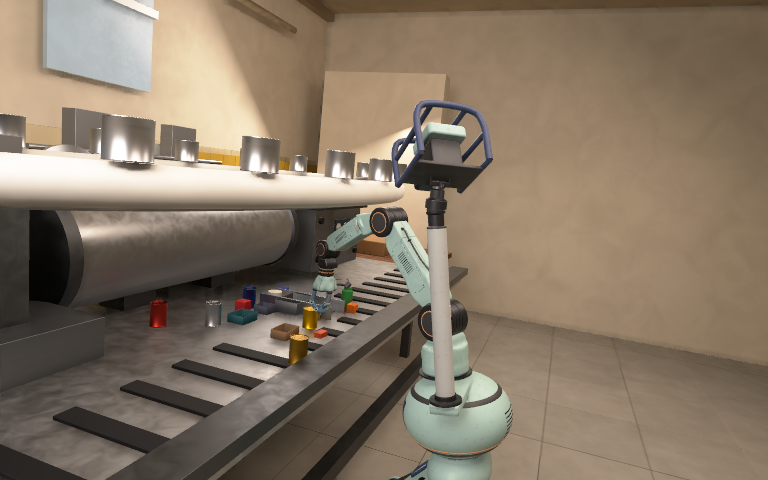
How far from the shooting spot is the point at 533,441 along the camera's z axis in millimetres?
3001

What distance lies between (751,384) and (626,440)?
6.938ft

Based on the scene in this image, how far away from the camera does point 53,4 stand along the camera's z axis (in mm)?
3003

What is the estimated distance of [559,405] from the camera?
354.6 cm

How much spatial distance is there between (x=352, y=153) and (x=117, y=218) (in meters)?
0.89

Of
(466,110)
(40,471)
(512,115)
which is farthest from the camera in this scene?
(512,115)

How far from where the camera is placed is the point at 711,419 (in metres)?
3.56

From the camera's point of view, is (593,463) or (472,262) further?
(472,262)

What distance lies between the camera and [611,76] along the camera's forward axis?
5.21m

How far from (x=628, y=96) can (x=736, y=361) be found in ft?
9.54

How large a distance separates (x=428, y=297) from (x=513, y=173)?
441.7 centimetres

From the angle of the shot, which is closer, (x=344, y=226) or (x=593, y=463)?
(x=344, y=226)

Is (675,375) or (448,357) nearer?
(448,357)

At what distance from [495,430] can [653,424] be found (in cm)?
259.7

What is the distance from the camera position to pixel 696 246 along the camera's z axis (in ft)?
16.63

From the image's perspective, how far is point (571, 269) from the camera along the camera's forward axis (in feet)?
18.08

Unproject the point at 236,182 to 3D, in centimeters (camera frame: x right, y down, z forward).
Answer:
(-40.0, -15.6, 134.2)

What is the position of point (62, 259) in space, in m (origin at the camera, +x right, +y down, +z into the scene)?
(-1.036, 0.063, 1.595)

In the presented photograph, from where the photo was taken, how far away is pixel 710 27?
4.87 metres

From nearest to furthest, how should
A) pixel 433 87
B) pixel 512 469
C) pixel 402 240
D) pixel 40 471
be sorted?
1. pixel 40 471
2. pixel 402 240
3. pixel 512 469
4. pixel 433 87

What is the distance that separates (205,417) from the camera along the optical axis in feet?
4.11

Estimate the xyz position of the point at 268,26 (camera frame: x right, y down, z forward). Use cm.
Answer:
(-120.1, -222.0, 514.9)

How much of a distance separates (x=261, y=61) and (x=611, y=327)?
4696 millimetres
